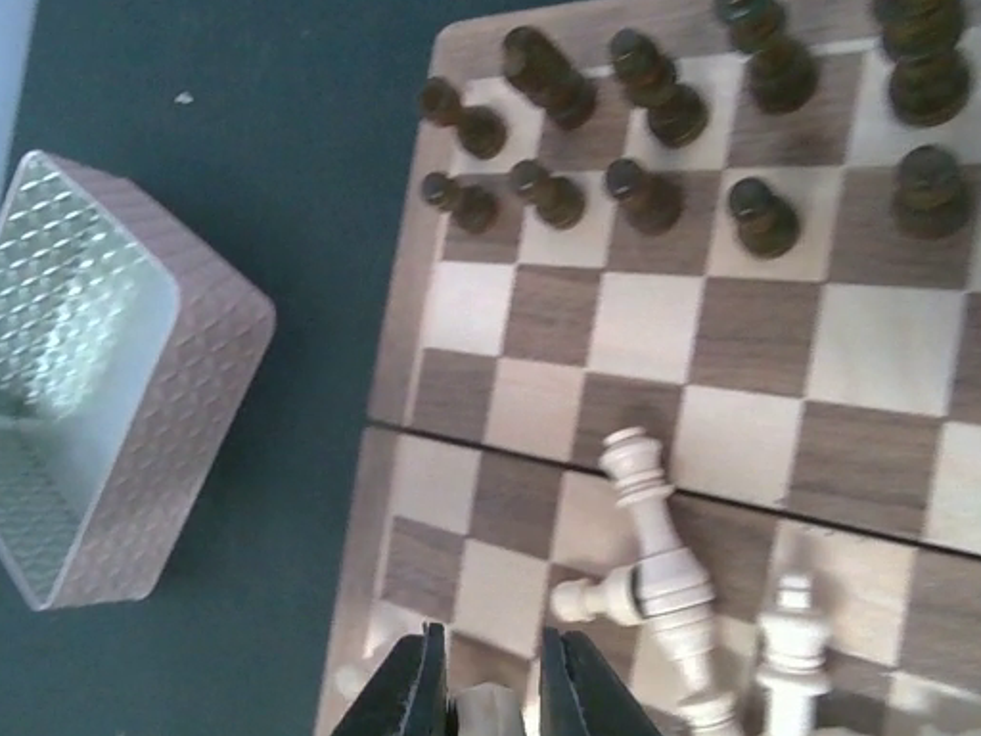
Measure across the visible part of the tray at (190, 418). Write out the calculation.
Real span ~ 18.8 cm
Opposite edges: (1, 558), (165, 209)
Apparent span = sqrt((165 - 1)**2 + (558 - 209)**2) = 386 px
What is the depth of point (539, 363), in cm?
23.1
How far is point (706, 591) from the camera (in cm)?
18.7
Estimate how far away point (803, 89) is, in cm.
18.9
